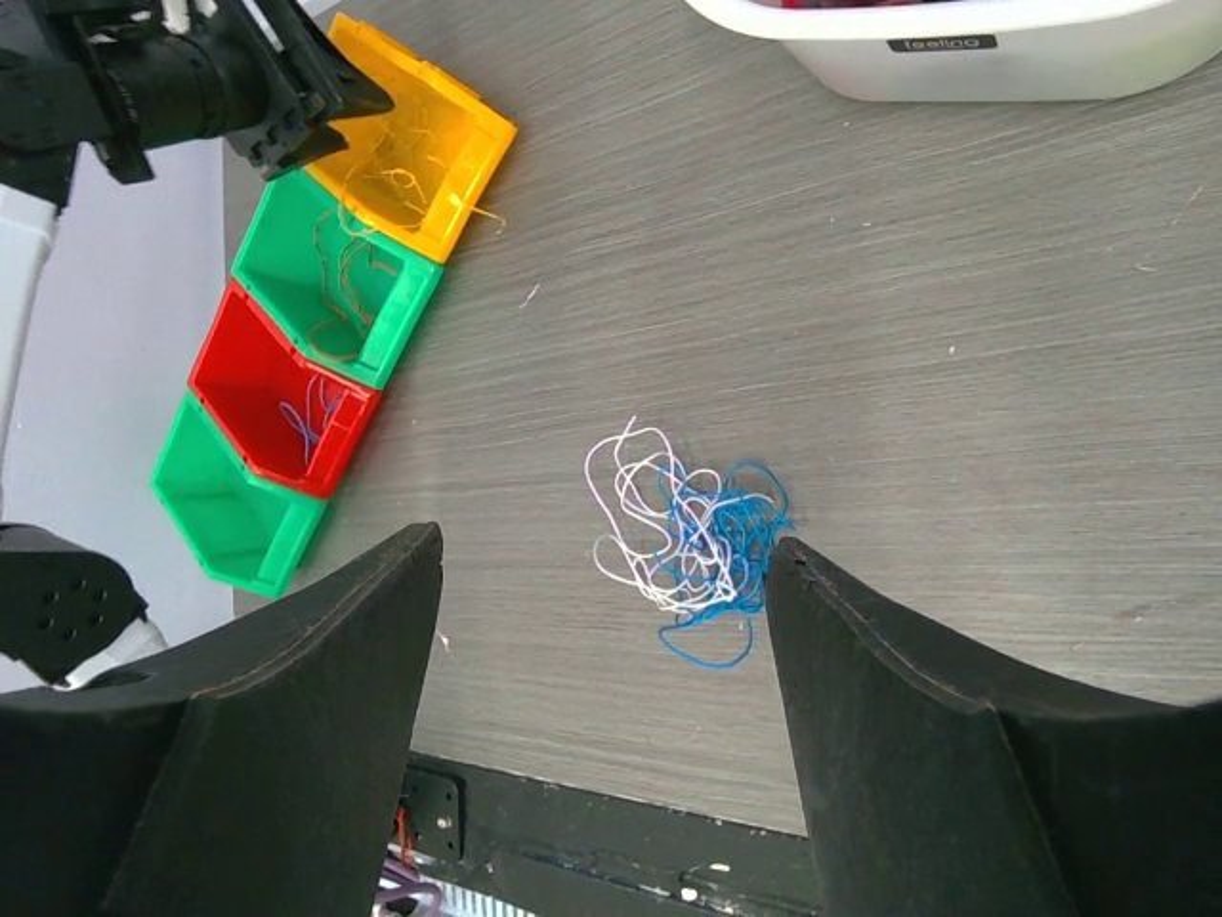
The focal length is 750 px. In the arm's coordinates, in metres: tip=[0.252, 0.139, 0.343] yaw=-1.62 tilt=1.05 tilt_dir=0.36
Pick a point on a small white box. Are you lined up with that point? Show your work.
Small white box: pixel (961, 48)
Spot straight below the gripper: (936, 513)
Offset right in the picture ≈ 0.032 m
Offset up in the picture ≈ 0.210 m
Picture right, in the arm's axes = (cos(yaw), sin(yaw)) = (cos(-1.62), sin(-1.62)) = (-0.049, -0.999)
Picture up, in the arm's axes = (-sin(yaw), cos(yaw)) = (0.999, -0.049)
Move = offset right × picture right + offset up × picture up = 0.032 × (-0.049, -0.999) + 0.210 × (0.999, -0.049) = (0.208, -0.042) m
Goal = tip + move = (0.252, 0.139) + (0.208, -0.042) = (0.460, 0.097) m
Length of the move = √(0.208² + (-0.042)²) = 0.212 m
Lined up (within 0.02 m)? 0.212 ≥ 0.02, so no
